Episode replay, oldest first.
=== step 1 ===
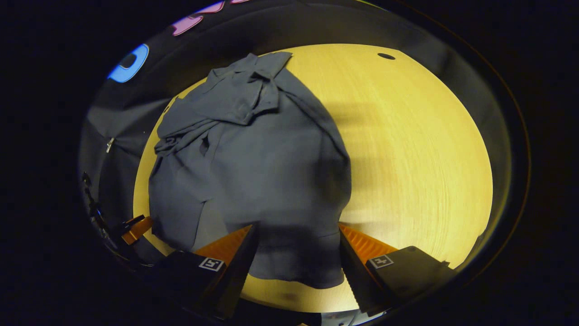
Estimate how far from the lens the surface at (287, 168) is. The surface at (287, 168) sits about 17.3 cm away.
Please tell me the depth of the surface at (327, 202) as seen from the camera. Roughly 14.5 cm from the viewpoint.
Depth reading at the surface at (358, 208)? 13.8 cm or so.
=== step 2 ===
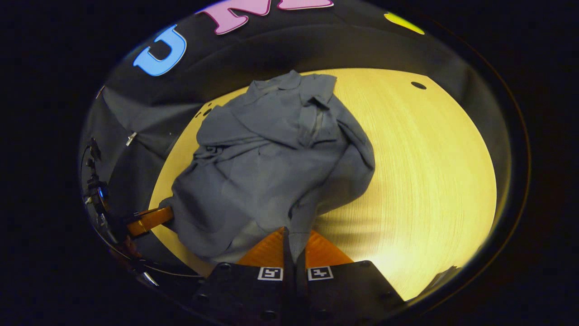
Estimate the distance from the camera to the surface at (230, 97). It's about 55.5 cm away.
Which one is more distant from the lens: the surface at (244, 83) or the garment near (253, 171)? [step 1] The surface at (244, 83) is farther.
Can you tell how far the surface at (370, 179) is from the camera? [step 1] Maybe 14.5 cm.
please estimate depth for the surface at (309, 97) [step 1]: It's about 20.7 cm away.
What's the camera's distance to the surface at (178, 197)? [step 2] It's roughly 27.5 cm from the lens.
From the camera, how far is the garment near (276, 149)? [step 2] Approximately 26.6 cm.
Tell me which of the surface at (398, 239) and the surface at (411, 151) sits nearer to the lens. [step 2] Should be the surface at (398, 239).
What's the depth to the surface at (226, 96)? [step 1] Around 27.7 cm.
